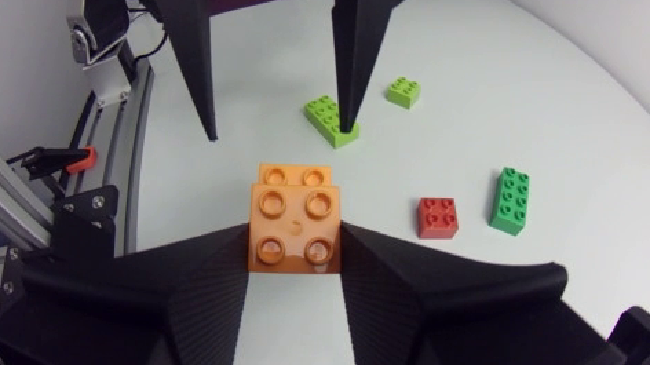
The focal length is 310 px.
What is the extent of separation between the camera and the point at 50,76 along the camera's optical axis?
1.22 m

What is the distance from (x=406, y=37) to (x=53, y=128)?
1.85 m

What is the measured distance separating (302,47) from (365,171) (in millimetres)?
265

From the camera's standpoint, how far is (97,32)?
10.81 inches

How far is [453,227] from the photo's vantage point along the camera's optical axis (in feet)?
0.81

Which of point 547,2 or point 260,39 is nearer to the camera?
point 260,39

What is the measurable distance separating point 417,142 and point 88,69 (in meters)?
0.42

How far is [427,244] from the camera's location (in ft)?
0.85

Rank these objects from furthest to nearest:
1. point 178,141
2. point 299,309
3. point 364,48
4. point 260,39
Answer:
point 260,39, point 178,141, point 299,309, point 364,48

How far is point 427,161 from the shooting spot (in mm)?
315

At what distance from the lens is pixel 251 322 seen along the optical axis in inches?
8.77

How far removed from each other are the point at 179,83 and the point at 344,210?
0.32m

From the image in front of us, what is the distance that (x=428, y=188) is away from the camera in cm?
29.5

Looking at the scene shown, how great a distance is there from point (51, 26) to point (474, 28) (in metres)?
2.17

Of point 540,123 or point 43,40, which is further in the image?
point 43,40

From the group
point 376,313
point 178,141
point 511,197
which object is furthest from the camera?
point 178,141

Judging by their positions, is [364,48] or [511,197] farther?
[511,197]

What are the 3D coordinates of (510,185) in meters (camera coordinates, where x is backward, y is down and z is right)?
(-0.268, 0.007, 0.180)

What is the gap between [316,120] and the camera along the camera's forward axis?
33.7 centimetres

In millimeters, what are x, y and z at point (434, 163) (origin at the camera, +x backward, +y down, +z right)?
(-313, -18, 114)

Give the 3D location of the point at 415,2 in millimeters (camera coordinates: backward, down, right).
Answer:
(-585, -387, 207)

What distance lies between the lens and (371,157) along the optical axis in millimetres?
321

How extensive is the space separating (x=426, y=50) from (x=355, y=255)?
0.46 m
